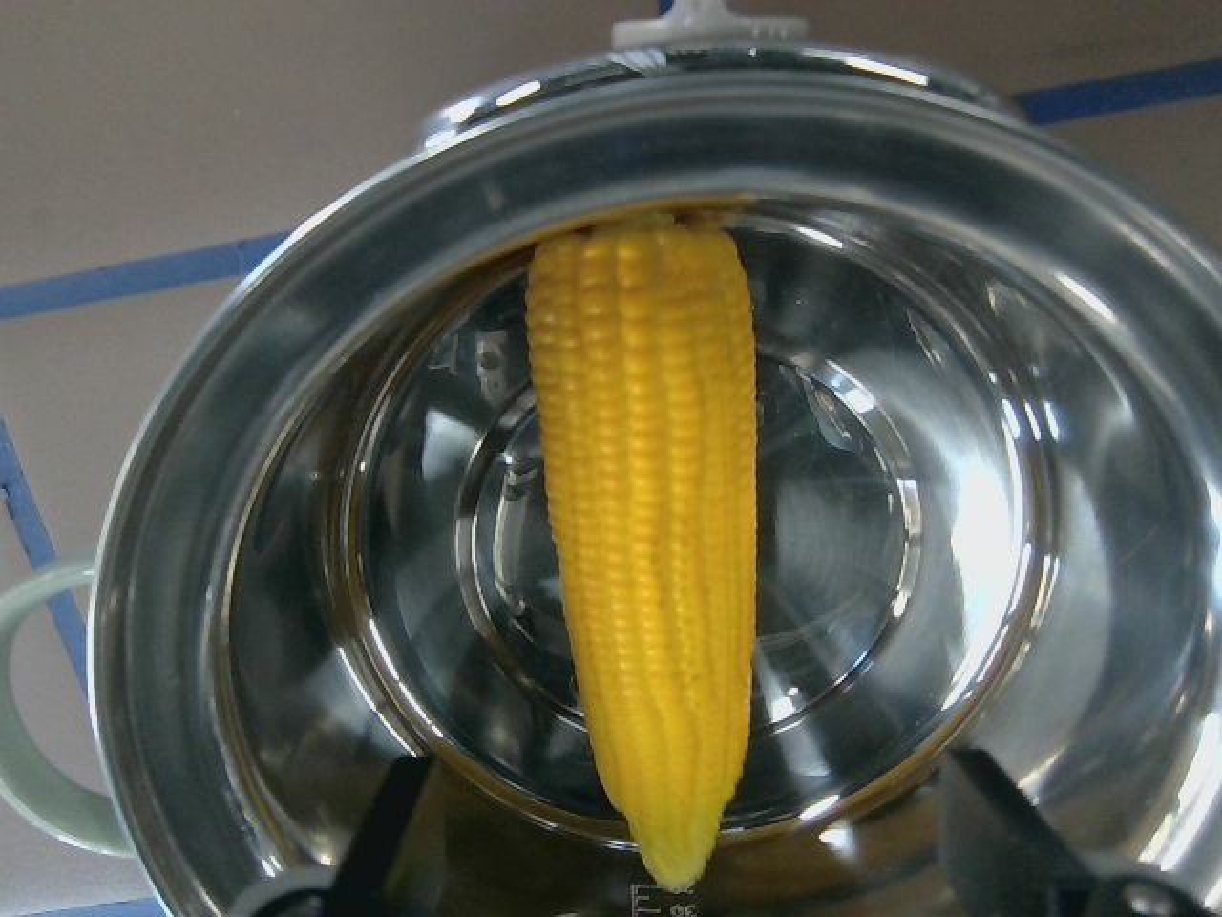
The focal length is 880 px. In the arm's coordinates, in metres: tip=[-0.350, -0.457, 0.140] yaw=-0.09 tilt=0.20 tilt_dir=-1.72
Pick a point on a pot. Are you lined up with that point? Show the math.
Pot: at (990, 329)
Going straight down, the gripper lands at: (670, 637)
Gap right in the picture ≈ 0.078 m
Gap up in the picture ≈ 0.068 m
Picture right, in the arm's axes = (cos(yaw), sin(yaw)) = (cos(-0.09), sin(-0.09)) = (0.996, -0.090)
Picture up, in the arm's axes = (-sin(yaw), cos(yaw)) = (0.090, 0.996)
Move = gap right * picture right + gap up * picture up = 0.078 * (0.996, -0.090) + 0.068 * (0.090, 0.996) = (0.084, 0.061) m
Goal = tip + move = (-0.350, -0.457) + (0.084, 0.061) = (-0.266, -0.396) m
Length of the move = sqrt(0.084^2 + 0.061^2) = 0.104 m
Lined up (within 0.02 m)? 0.104 >= 0.02, so no
